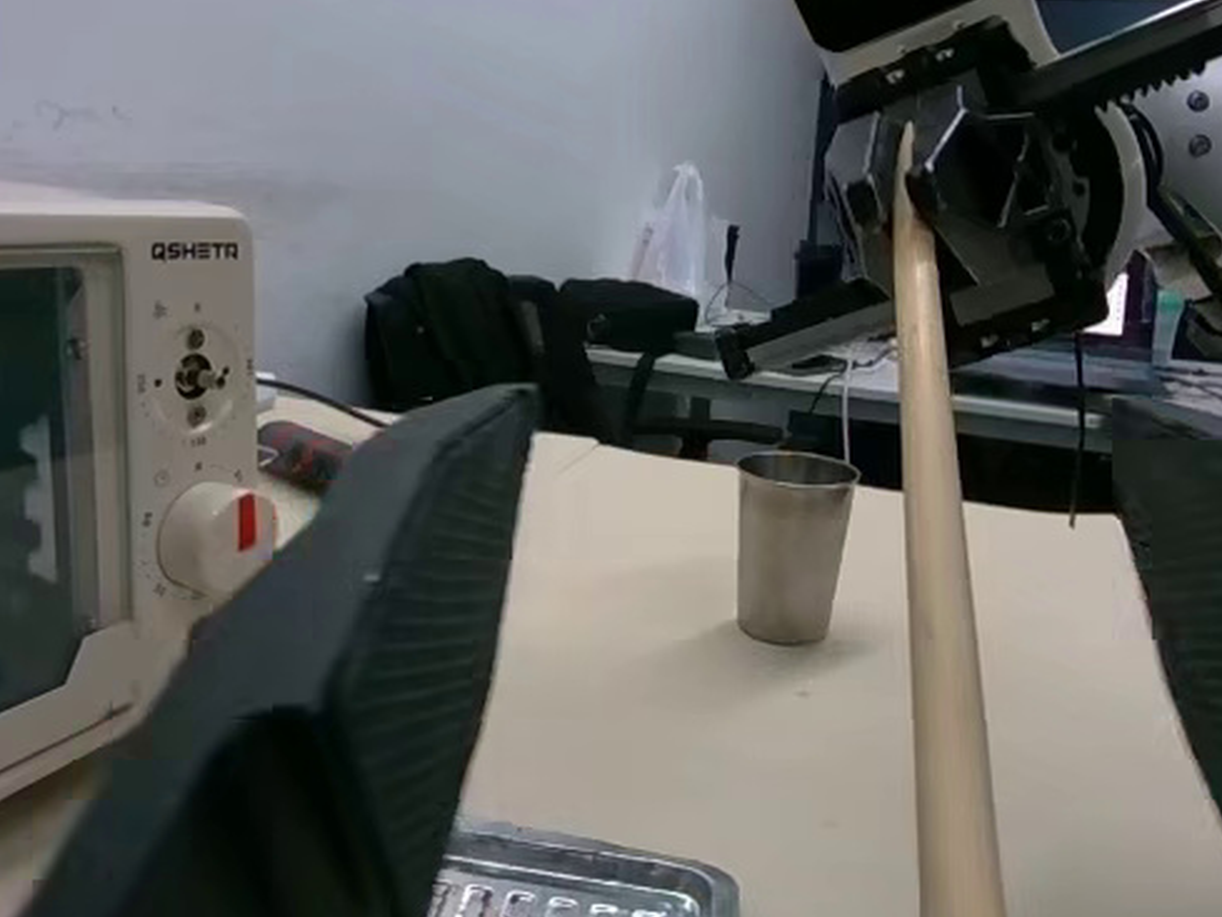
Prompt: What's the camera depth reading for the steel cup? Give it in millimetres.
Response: 480 millimeters

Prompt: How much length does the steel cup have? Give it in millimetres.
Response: 98 millimeters

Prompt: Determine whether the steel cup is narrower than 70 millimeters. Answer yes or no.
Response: yes

